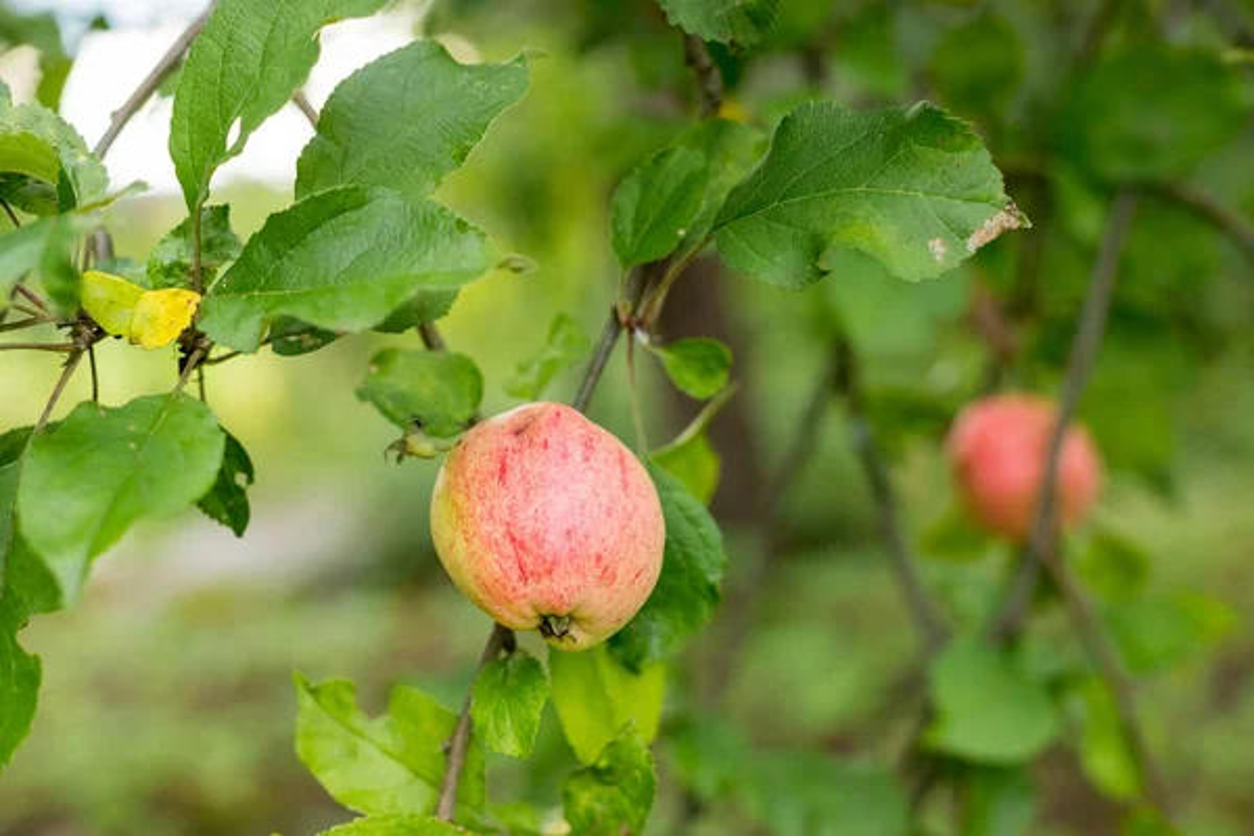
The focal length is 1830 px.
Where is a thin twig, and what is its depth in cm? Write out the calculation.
Position in the image: (1066, 412)
Edges: (1004, 638), (1129, 191)
Span in pixels = √((1129 - 1004)² + (638 - 191)²) = 464 px
Real span ≈ 22.5 cm
Distance = focal length × real span / span in pixels = 1830 × 22.5 / 464 = 88.7 cm
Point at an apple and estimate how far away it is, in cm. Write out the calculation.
Position in the image: (548, 525)
Edges: (469, 431), (630, 619)
Span in pixels = √((630 - 469)² + (619 - 431)²) = 248 px
Real span ≈ 6.9 cm
Distance = focal length × real span / span in pixels = 1830 × 6.9 / 248 = 50.9 cm
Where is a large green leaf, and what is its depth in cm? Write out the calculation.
Position in the image: (864, 195)
Edges: (720, 214), (1000, 178)
Span in pixels = √((1000 - 720)² + (214 - 178)²) = 282 px
Real span ≈ 7.9 cm
Distance = focal length × real span / span in pixels = 1830 × 7.9 / 282 = 51.3 cm
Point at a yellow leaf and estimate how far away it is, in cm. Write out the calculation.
Position in the image: (136, 310)
Edges: (80, 293), (191, 322)
Span in pixels = √((191 - 80)² + (322 - 293)²) = 115 px
Real span ≈ 3.1 cm
Distance = focal length × real span / span in pixels = 1830 × 3.1 / 115 = 49.3 cm
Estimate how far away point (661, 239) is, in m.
0.564
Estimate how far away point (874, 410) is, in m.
1.065
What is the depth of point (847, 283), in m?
0.864
